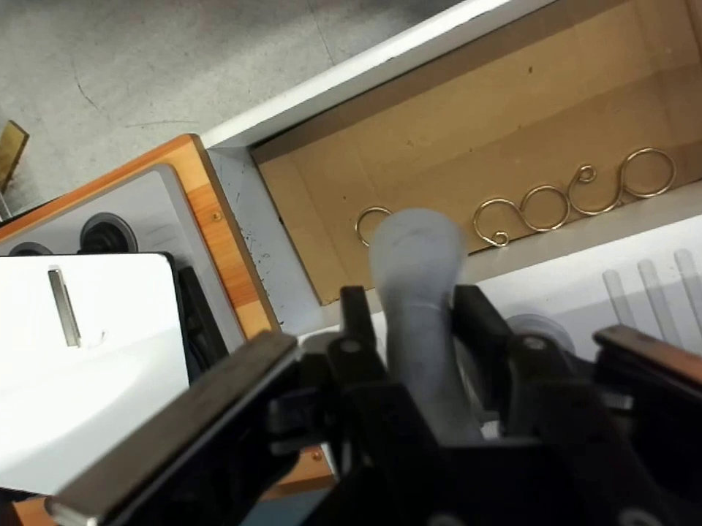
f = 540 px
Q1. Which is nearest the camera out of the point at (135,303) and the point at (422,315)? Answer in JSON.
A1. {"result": "point at (422,315)"}

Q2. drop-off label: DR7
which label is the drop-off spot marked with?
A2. the drop-off spot is labelled DR7.

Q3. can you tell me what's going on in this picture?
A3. a robot gripper's black fingers are around a blurry grey object with a rounded end, above a white and wood-trimmed unit with a cardboard-lined section and some curly metal wire.

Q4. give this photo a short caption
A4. gripper over a cardboard-lined compartment

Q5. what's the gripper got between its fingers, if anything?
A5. it seems to have a smooth grey object with a rounded end between its fingers.

